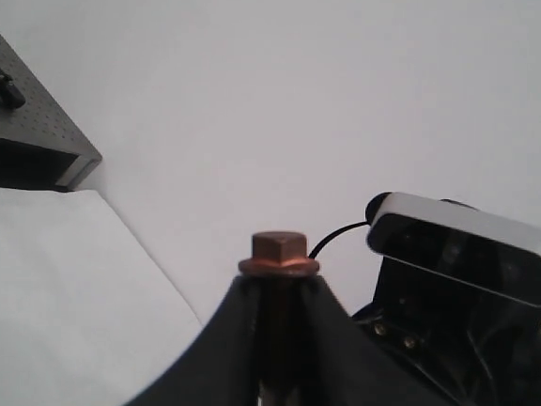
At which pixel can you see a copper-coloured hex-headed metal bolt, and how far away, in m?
(279, 252), 0.108 m

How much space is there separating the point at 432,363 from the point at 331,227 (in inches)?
21.69

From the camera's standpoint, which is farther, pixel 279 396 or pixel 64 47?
pixel 64 47

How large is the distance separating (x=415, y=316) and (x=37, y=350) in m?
0.411

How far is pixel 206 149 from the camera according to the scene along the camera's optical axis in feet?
2.642

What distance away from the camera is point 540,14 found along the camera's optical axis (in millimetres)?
674

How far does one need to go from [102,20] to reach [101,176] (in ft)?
0.952

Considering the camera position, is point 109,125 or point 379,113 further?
point 109,125

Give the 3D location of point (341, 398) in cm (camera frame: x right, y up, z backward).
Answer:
(1.0, -2.8, -6.7)

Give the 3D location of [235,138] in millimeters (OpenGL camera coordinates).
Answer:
(-60, 111, -791)

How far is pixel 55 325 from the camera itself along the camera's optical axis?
52.6cm

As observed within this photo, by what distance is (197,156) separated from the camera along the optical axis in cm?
80.9

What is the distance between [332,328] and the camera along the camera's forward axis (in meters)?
0.089

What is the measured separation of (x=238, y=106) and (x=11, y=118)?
344 mm

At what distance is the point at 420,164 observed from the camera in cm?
71.7

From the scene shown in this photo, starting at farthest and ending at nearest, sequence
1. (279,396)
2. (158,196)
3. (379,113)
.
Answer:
1. (158,196)
2. (379,113)
3. (279,396)

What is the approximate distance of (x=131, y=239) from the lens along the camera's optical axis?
32.40 inches

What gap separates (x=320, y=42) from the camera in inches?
29.65
